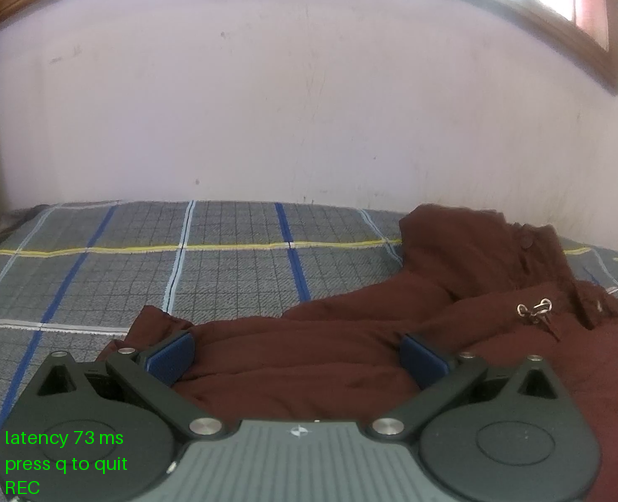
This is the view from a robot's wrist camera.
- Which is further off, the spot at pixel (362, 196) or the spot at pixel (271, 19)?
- The spot at pixel (362, 196).
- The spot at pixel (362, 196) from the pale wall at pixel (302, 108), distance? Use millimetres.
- 130 mm.
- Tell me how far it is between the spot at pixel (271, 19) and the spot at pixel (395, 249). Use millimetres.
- 279 mm.
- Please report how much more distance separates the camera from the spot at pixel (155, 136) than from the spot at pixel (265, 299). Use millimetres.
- 97 mm.
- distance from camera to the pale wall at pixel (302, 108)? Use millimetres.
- 325 mm.
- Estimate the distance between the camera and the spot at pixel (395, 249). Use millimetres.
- 298 mm.
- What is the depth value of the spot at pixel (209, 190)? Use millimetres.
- 353 mm.
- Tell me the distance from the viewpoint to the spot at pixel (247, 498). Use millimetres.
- 40 mm.
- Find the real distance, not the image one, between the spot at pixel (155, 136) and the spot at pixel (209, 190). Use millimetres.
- 94 mm.
